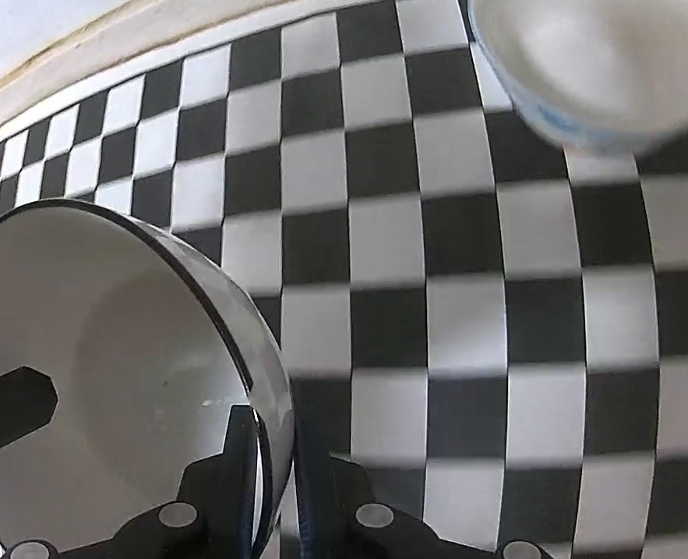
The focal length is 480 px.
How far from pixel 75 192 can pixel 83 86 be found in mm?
103

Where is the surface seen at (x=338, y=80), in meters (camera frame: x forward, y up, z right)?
(0.267, 0.117, 0.000)

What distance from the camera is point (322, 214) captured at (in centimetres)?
25.8

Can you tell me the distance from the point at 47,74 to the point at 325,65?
10.03 inches

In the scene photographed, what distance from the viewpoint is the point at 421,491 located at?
220 millimetres

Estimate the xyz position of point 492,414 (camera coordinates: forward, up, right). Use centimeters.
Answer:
(21.6, -6.3, 7.2)

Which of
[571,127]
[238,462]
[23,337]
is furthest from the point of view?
[571,127]

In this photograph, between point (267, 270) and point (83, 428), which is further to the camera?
point (267, 270)

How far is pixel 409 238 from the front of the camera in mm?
241

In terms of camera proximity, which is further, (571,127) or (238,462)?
(571,127)

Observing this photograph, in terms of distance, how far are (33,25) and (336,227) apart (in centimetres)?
29.1

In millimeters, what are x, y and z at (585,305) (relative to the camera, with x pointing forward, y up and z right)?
(209, -11, 116)

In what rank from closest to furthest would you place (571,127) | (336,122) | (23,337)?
(23,337) → (571,127) → (336,122)

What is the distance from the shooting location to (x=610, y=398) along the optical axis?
0.652 feet

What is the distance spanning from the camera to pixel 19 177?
14.22 inches

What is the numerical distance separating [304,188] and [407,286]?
0.263 ft

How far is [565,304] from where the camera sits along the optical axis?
0.697ft

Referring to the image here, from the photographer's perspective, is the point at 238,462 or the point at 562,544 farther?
the point at 562,544

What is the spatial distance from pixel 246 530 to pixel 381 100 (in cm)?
23.5

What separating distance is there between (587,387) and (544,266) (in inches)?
2.41

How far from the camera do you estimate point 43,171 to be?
34.9 centimetres

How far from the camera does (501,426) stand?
21.4 cm

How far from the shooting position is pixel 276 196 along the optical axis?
0.269 meters
